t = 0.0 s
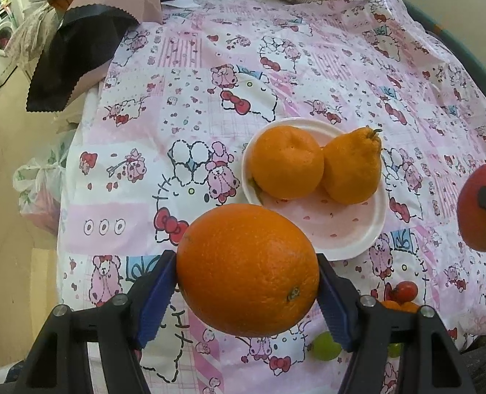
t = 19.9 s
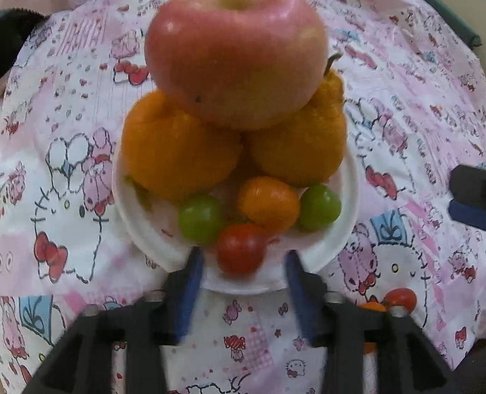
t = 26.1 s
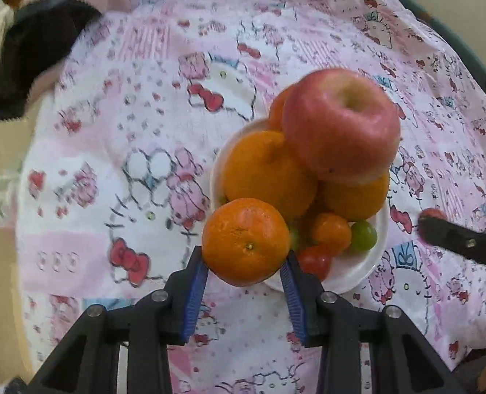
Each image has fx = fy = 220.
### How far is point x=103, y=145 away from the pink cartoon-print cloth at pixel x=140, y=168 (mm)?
57 mm

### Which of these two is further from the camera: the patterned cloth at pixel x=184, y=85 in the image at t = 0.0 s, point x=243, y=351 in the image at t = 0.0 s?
The patterned cloth at pixel x=184, y=85 in the image at t = 0.0 s

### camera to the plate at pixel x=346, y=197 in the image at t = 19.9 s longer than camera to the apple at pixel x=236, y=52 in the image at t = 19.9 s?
Yes

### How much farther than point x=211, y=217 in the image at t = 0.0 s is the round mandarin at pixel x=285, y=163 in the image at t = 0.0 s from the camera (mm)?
111 mm

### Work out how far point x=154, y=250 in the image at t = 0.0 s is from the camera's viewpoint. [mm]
212 mm

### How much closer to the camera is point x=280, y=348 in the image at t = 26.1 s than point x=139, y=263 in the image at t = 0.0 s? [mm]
38 mm

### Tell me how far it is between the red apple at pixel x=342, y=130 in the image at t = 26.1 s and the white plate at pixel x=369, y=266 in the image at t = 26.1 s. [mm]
152 mm

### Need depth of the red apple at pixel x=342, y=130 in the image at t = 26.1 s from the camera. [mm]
104 mm

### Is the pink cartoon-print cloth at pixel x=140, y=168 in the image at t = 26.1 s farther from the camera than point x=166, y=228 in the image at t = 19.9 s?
Yes

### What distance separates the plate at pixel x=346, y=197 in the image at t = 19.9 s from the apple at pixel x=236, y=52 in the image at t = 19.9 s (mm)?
149 mm

